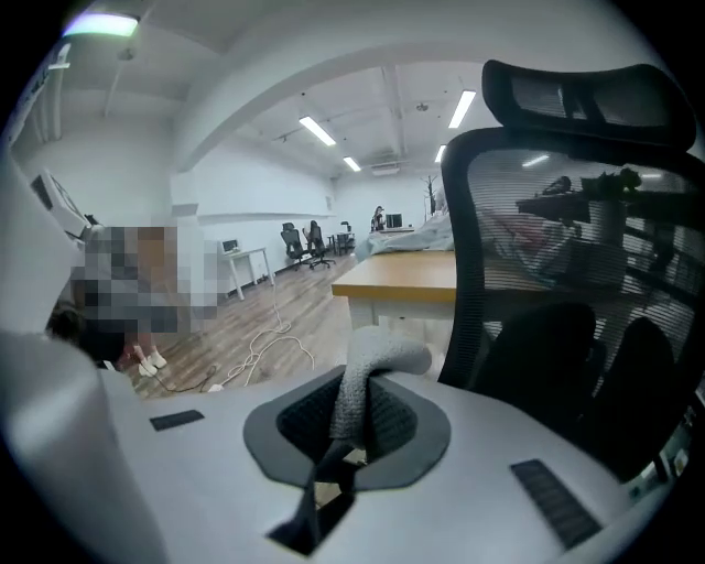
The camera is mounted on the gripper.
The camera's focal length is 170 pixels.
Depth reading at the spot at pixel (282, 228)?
I'd estimate 3.81 meters.
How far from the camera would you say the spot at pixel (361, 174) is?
It's roughly 5.12 meters from the lens.
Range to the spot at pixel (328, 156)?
4.05 meters from the camera.
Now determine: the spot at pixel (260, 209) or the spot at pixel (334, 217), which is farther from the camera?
The spot at pixel (334, 217) sits farther back.
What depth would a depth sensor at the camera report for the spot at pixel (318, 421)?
0.07 meters.
